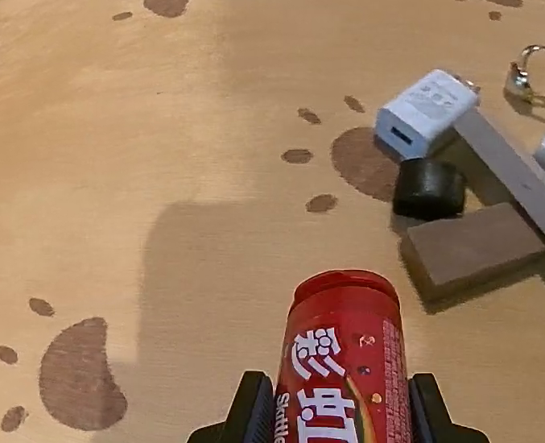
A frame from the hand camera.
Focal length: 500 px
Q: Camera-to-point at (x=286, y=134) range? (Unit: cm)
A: 23.2
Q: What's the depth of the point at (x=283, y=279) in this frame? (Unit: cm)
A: 19.4
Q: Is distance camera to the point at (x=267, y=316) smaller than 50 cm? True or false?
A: True.
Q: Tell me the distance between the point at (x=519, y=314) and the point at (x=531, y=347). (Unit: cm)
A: 1.5
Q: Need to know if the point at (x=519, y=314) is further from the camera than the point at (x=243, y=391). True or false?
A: True.
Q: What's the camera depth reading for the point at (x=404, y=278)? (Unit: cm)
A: 19.4
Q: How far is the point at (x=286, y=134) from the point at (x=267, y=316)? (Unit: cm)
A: 9.0
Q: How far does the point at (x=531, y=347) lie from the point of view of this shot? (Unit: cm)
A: 17.7
